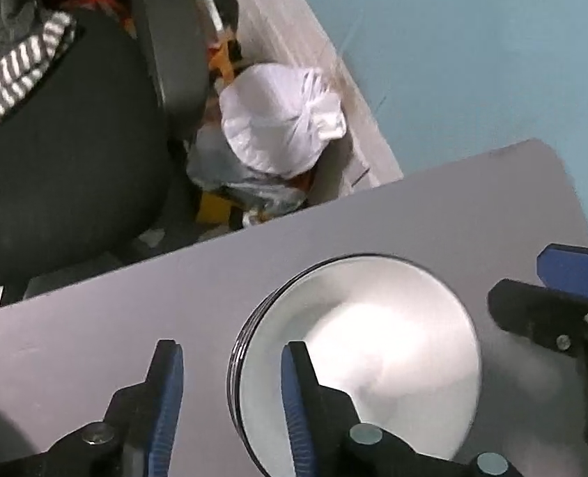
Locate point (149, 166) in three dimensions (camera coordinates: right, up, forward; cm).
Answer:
(-17.1, 8.7, 48.6)

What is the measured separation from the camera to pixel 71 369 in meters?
0.224

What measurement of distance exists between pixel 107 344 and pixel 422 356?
0.582ft

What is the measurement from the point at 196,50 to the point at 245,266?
21.7 centimetres

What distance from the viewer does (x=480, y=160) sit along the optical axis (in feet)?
1.052

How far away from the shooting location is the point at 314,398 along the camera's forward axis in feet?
0.325

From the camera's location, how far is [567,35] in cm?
28.2

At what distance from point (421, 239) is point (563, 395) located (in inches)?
7.59

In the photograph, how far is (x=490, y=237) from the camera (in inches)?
12.03

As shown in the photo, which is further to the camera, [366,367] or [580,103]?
[580,103]

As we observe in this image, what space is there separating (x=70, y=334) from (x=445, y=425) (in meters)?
0.214

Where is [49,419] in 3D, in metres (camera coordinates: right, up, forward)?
(-0.145, -0.112, 0.213)

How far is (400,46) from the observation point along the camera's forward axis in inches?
19.96

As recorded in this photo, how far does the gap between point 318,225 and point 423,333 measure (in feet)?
0.354

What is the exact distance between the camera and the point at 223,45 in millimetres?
710

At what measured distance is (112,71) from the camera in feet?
1.635

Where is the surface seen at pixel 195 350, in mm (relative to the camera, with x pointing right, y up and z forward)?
(-57, -67, 244)

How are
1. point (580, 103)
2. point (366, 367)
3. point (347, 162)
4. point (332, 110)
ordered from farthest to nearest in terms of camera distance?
point (347, 162) > point (332, 110) > point (580, 103) > point (366, 367)

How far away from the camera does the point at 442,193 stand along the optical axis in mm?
305

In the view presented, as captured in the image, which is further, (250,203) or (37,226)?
(250,203)

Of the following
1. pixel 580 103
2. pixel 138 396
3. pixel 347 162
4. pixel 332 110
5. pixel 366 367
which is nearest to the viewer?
pixel 138 396

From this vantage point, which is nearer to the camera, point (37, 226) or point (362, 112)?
point (37, 226)

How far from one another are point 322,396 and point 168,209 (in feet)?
2.778
